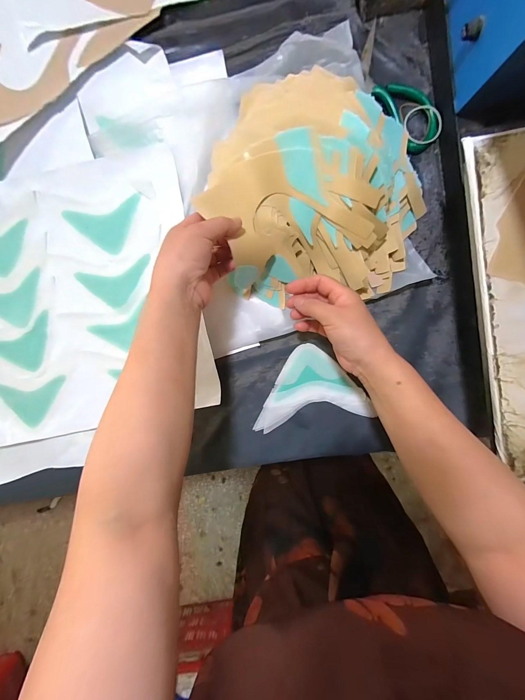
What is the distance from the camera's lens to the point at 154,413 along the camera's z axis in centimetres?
23.8

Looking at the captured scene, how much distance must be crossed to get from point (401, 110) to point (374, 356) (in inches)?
14.03

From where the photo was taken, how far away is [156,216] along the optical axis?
0.407 m

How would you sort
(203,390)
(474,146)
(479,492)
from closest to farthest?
1. (479,492)
2. (474,146)
3. (203,390)

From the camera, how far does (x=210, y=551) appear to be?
133.4 cm

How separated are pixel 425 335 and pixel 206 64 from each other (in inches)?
19.52

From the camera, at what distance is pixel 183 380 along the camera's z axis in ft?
0.866

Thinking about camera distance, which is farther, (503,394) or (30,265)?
(30,265)

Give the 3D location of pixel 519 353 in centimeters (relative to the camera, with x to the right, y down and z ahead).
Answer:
(28.5, 0.4, 30.9)

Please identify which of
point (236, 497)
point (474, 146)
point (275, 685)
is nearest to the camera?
point (275, 685)

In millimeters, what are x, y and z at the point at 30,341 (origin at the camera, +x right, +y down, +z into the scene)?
(-368, -14, 440)

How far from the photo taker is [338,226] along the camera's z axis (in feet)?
1.151

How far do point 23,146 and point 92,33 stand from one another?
181 millimetres

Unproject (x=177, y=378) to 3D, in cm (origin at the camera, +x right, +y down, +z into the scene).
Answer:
(-7.9, 2.7, 25.8)

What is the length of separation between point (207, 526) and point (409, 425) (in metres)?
1.355

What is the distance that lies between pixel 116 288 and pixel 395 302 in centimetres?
42.2

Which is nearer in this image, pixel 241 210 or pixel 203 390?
pixel 241 210

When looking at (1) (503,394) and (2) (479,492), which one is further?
(1) (503,394)

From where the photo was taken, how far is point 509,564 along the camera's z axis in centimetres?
22.3

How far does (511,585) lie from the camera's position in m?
0.220

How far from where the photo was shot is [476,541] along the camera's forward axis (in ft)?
0.809

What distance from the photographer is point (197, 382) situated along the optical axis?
0.402 meters

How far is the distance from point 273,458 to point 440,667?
1.017 feet
